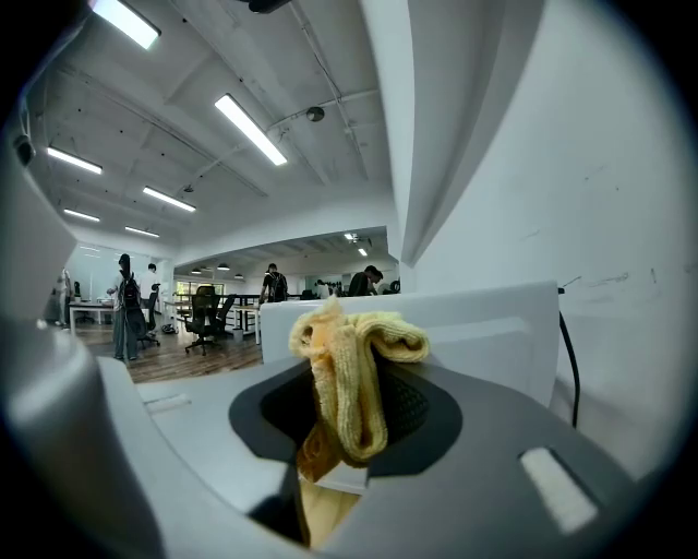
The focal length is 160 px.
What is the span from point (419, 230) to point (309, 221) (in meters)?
2.44

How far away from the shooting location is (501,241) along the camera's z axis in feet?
1.07

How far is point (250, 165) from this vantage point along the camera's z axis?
2525mm

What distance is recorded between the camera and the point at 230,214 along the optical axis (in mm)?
3778

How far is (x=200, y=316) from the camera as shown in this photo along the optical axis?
7.562 ft

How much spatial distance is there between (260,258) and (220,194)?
6.533 feet

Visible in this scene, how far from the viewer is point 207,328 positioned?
2317mm

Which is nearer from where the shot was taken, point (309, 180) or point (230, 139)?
point (230, 139)

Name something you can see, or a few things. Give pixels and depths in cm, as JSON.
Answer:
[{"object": "cloth", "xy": [349, 381], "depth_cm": 7.6}, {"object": "microwave", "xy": [481, 329], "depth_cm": 10.5}]

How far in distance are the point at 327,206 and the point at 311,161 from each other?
901 millimetres

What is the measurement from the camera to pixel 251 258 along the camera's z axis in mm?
4423

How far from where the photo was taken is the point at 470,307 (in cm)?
11.1

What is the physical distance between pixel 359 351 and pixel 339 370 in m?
0.01

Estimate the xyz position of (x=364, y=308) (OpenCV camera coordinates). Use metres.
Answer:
(0.013, 0.029, 0.135)

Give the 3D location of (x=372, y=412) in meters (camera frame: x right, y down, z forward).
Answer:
(0.013, 0.076, 0.075)

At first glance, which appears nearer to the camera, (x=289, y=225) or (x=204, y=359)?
(x=204, y=359)

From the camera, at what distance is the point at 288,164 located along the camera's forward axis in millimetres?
2624

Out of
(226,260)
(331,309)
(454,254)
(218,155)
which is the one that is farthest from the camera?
(226,260)
